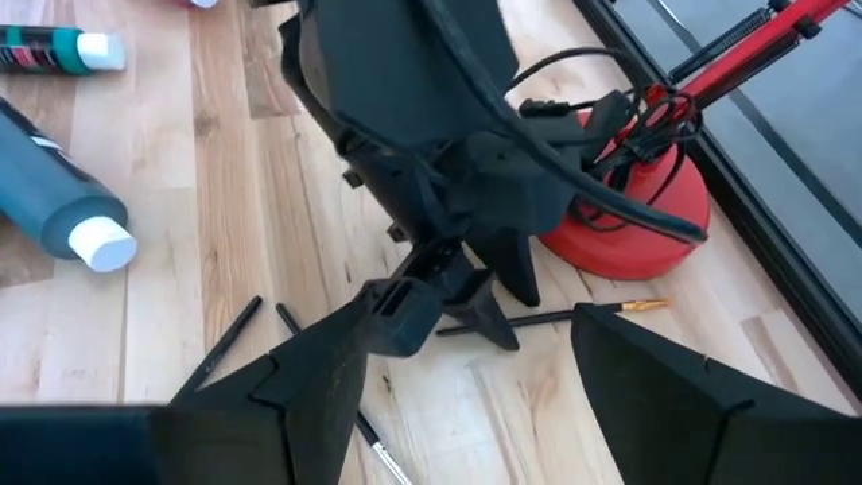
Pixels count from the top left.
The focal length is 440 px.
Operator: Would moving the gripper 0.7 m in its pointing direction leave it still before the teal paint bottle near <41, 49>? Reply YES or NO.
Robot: NO
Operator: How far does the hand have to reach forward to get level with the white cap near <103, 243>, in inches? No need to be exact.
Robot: 6 in
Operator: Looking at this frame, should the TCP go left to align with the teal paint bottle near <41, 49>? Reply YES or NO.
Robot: YES
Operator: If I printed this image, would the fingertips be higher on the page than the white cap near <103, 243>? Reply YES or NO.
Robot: NO
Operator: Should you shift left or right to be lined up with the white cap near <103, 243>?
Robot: Left
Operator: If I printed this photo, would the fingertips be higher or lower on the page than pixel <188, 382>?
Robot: Higher
